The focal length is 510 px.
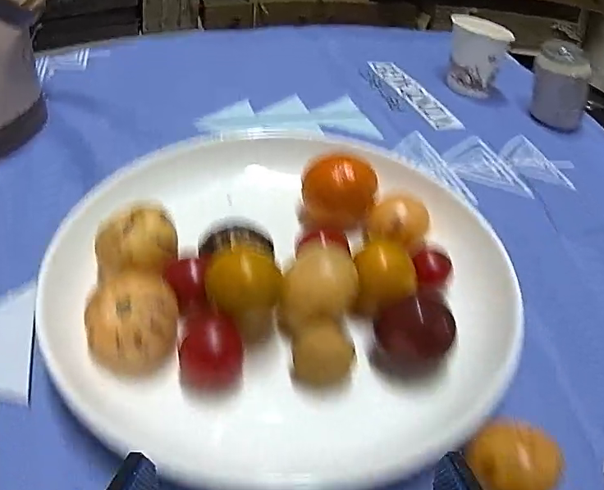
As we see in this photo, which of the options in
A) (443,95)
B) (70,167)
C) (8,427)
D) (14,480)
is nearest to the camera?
(14,480)

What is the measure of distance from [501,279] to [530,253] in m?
0.09

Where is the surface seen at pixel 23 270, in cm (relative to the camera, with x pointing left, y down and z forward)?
(18.1, 1.1, 29.4)

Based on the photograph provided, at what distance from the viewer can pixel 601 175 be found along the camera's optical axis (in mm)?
444

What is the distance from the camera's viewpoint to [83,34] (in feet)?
4.11

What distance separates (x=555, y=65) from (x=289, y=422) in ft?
1.53

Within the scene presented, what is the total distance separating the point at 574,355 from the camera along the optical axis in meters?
0.27

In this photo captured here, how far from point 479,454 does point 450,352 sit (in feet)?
0.18

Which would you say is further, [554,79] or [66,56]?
[66,56]

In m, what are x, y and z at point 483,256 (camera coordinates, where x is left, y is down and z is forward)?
(-0.107, 0.005, 0.286)

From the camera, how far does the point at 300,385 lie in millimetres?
235

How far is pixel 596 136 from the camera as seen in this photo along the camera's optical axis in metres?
0.52

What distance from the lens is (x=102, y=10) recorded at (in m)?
1.22

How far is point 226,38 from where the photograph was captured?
63.0cm

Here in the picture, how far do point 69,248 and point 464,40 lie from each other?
461mm

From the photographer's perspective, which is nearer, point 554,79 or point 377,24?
point 554,79

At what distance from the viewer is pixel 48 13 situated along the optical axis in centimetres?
117.0
